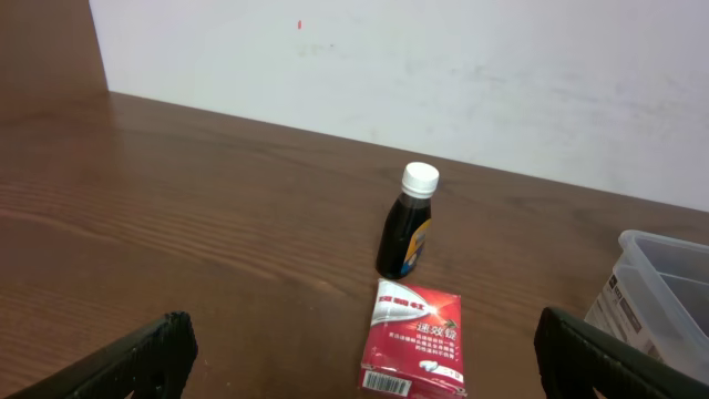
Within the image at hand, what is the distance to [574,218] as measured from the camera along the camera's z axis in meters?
0.50

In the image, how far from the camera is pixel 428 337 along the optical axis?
0.26 meters

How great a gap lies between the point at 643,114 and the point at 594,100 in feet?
0.24

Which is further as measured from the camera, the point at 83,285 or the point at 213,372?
the point at 83,285

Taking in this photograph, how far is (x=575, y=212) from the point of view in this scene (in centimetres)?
51.6

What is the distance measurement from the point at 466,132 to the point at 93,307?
1.692ft

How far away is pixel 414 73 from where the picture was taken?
538 mm

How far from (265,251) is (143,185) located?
18.7cm

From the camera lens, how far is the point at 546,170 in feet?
1.91

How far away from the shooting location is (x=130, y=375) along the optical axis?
2.76 inches

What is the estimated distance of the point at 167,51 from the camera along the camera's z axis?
58.5cm

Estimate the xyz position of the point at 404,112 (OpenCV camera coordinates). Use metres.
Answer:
(0.075, -0.140, 0.571)

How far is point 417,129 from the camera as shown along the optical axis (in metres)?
0.58

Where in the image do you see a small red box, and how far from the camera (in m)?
[415,339], 0.252 m

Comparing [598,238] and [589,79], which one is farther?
[589,79]

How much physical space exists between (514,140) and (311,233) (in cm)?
36.6

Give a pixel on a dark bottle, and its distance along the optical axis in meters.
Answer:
(409, 222), 0.320 meters

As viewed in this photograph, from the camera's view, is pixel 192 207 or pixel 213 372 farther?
pixel 192 207

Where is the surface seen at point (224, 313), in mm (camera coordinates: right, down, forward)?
(-108, 91, 291)
